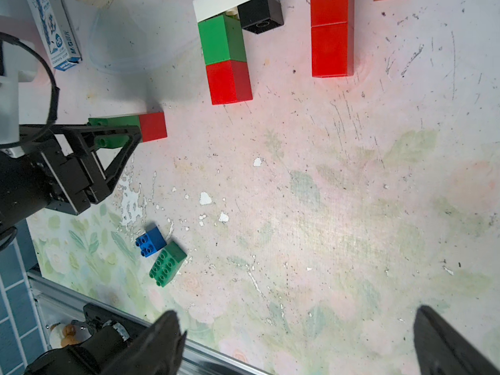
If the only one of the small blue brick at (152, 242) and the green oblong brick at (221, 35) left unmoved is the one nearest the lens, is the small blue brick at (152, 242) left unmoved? no
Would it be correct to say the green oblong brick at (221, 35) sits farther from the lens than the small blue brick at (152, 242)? no
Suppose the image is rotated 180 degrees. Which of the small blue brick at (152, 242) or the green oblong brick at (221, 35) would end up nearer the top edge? the small blue brick
